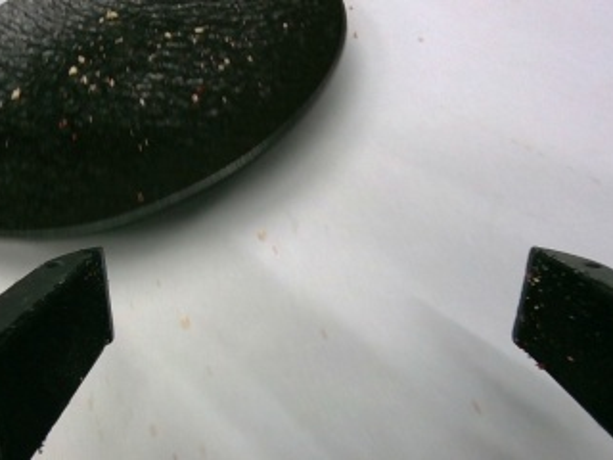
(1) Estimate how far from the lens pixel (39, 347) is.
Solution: Estimated at 2.5 in.
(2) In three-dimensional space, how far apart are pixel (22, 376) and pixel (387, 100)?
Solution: Around 6.4 in.
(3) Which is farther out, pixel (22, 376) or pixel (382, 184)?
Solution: The more distant is pixel (382, 184).
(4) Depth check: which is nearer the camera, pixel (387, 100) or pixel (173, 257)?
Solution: Pixel (173, 257) is closer to the camera.
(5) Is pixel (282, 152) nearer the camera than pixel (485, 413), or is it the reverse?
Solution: The closer one is pixel (485, 413).
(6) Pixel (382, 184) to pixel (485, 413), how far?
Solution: It comes to 3.1 in.
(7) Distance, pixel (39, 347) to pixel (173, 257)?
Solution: Estimated: 3.3 in.
